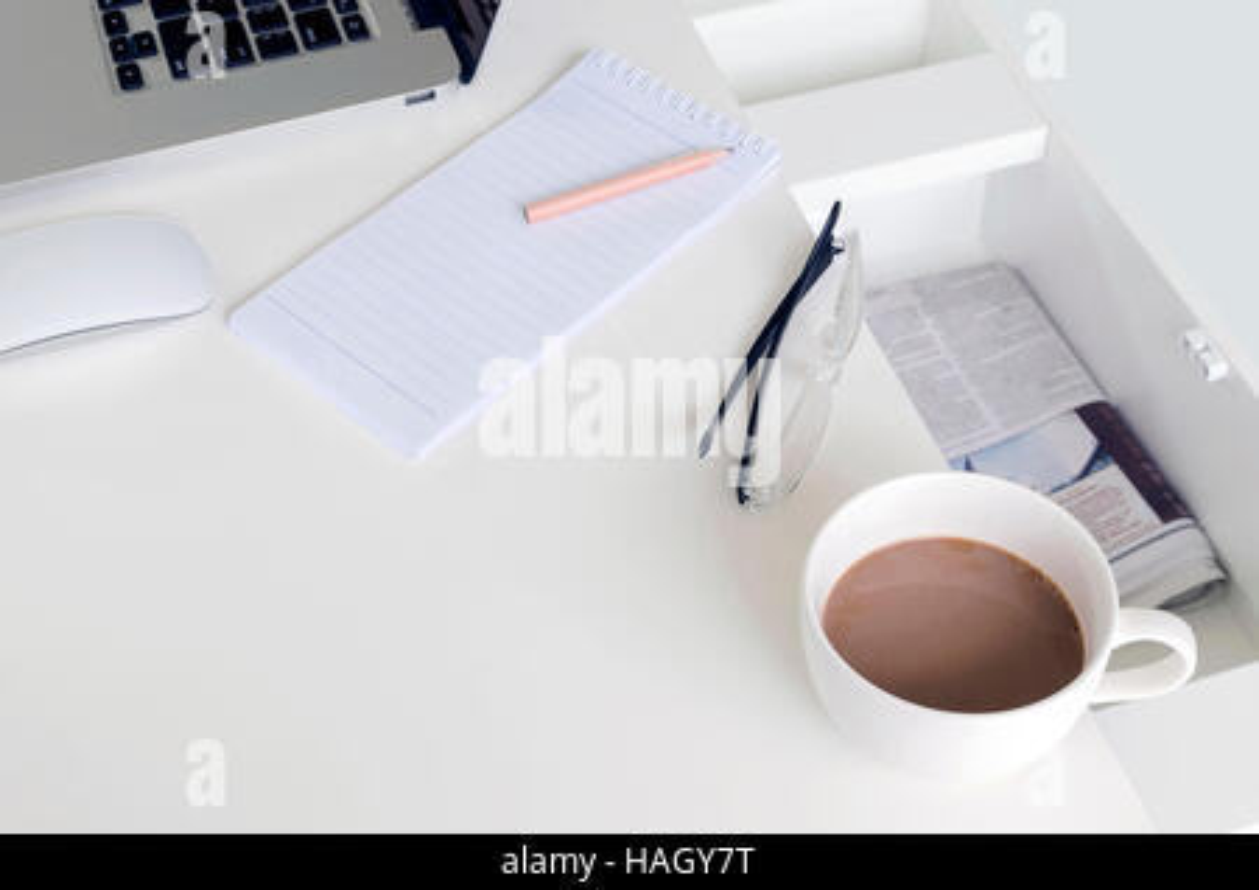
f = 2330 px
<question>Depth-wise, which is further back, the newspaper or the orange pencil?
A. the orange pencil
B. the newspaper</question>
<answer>B.</answer>
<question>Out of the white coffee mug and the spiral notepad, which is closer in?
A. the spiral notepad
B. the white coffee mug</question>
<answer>B.</answer>
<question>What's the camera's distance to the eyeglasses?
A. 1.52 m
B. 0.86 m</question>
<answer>B.</answer>
